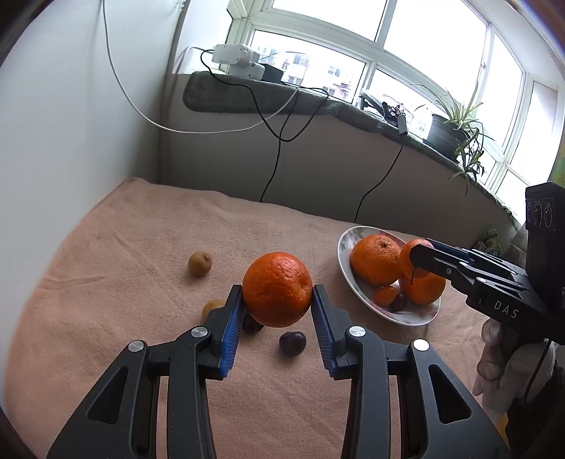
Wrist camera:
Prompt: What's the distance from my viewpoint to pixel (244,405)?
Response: About 13.0 cm from the camera.

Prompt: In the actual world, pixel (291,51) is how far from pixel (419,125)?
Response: I get 89.9 cm.

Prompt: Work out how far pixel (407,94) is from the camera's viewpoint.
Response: Looks like 95.0 cm.

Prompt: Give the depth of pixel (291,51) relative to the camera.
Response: 85.9 cm, roughly.

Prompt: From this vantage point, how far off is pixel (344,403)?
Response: About 14.4 cm from the camera.

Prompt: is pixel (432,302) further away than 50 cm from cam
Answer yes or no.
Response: No.

